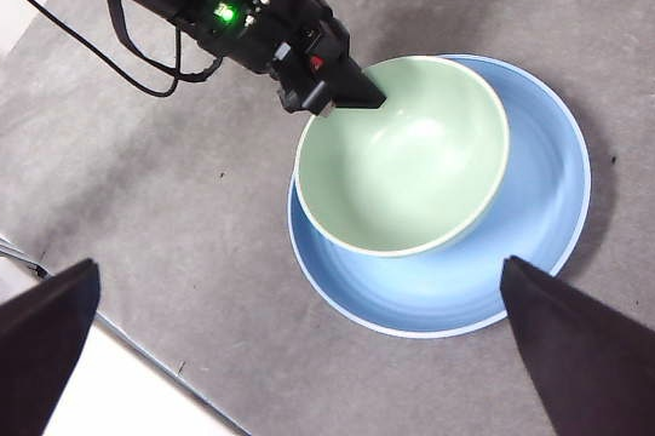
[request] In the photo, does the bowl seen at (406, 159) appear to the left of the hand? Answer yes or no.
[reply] No.
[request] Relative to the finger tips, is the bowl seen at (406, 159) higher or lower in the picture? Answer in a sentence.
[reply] In the picture, the bowl seen at (406, 159) appears higher than the finger tips.
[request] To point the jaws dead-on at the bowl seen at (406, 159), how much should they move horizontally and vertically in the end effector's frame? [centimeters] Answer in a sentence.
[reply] Move 7.5 cm to the right and 7.9 cm down.
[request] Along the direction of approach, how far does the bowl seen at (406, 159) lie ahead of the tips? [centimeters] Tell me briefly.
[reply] Still 25.4 cm.
